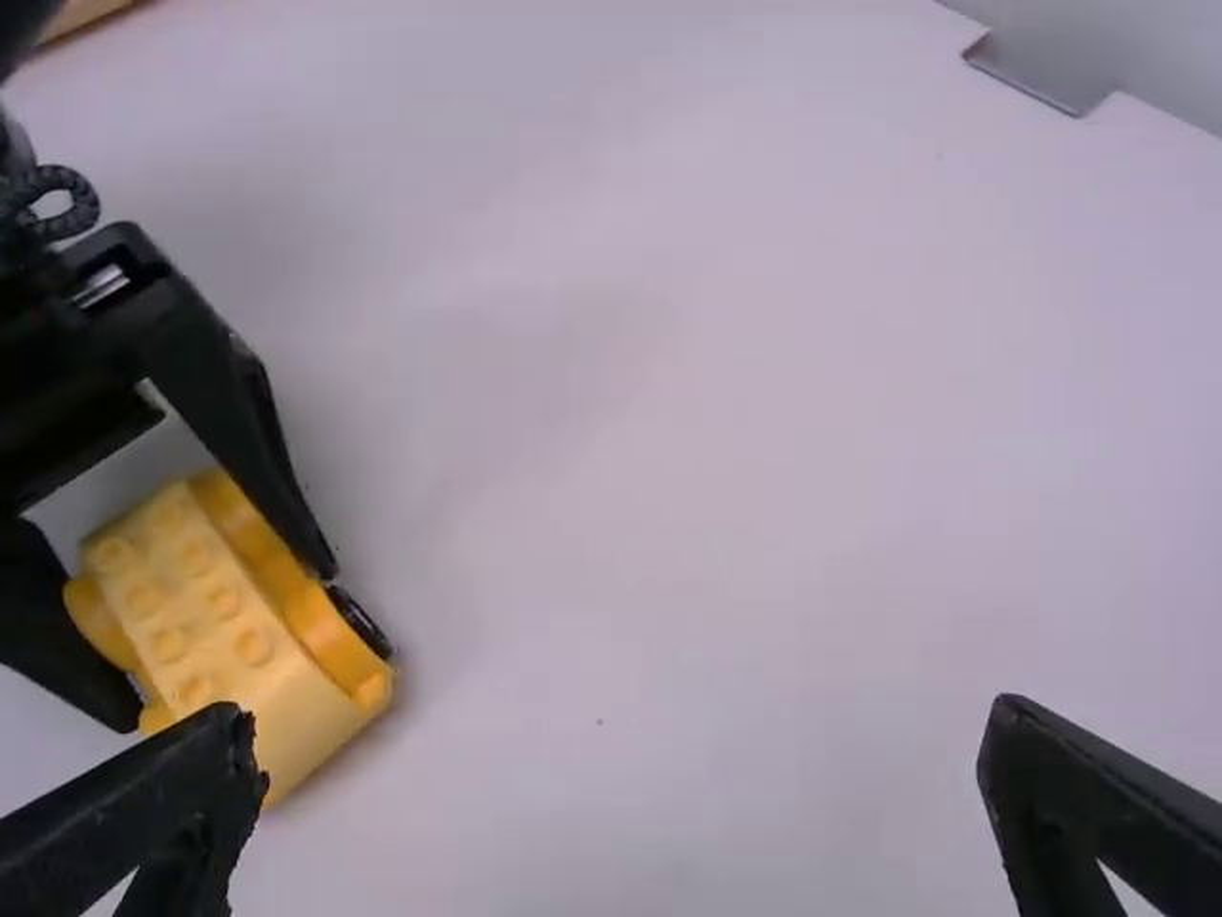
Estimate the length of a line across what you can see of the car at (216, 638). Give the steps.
True size ≈ 8.9 cm
Opposite edges: (112, 521), (325, 761)
Size in the image = √((325 − 112)² + (761 − 521)²) = 321 px
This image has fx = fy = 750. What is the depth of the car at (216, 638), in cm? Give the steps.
Distance from the camera = focal length × true size / size in the image = 750 × 8.9 / 321 = 20.8 cm
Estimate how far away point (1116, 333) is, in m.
0.271
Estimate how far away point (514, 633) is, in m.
0.225
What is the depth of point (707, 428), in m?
0.257
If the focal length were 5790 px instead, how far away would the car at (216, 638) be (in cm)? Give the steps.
Distance from the camera = focal length × true size / size in the image = 5790 × 8.9 / 321 = 160.5 cm
